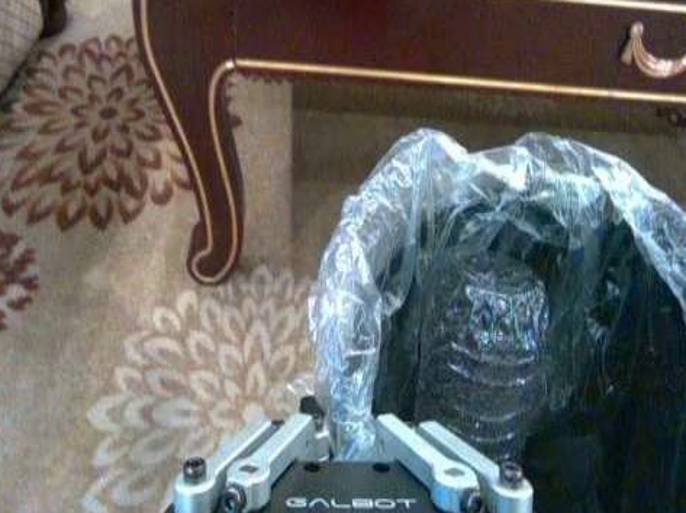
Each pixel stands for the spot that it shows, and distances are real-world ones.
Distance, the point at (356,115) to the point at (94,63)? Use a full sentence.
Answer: The direct distance between the point at (356,115) and the point at (94,63) works out to 647mm.
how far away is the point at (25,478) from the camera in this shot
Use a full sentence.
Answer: The estimated depth of the point at (25,478) from the camera is 581mm.
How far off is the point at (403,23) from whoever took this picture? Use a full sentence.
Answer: Along the camera's viewing axis, the point at (403,23) is 579mm out.
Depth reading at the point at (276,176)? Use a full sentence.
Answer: Seen from the camera, the point at (276,176) lies at a depth of 969mm.
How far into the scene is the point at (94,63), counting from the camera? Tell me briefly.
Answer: The camera is separated from the point at (94,63) by 1111mm.
